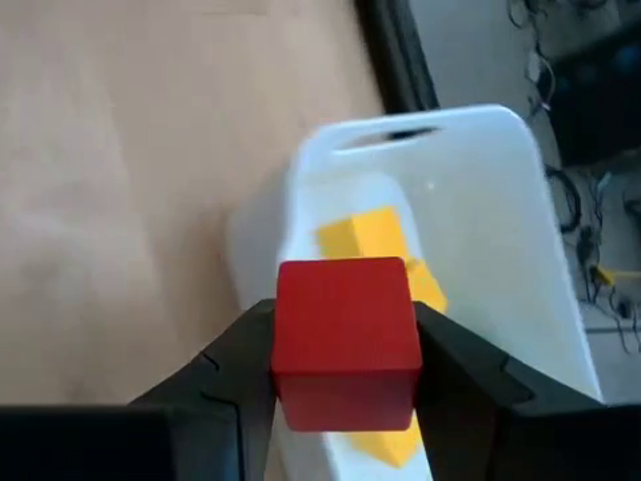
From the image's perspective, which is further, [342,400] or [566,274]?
[566,274]

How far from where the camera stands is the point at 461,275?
0.805 ft

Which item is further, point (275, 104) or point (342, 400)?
point (275, 104)

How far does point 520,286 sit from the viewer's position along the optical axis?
216mm

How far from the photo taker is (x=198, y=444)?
0.045m

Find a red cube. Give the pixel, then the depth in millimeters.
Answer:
[347,340], 88 millimeters

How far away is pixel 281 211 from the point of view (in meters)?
0.142

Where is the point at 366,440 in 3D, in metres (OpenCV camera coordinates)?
(0.021, 0.090, 0.196)

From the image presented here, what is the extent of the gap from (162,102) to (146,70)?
0.015 metres

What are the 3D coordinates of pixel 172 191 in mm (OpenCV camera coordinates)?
(-66, -22, 190)

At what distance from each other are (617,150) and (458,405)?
2.277 m

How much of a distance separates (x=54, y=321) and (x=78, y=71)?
4.02 inches

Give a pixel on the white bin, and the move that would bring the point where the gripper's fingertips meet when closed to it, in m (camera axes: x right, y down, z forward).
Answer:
(512,254), offset (0.088, -0.012, 0.106)

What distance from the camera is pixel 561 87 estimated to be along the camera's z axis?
2008 millimetres

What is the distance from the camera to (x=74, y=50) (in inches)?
6.85

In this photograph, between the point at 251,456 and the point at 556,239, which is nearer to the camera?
the point at 251,456

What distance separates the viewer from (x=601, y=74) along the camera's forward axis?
187.8 cm

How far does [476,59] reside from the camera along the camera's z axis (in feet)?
5.996

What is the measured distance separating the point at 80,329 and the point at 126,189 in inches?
2.34
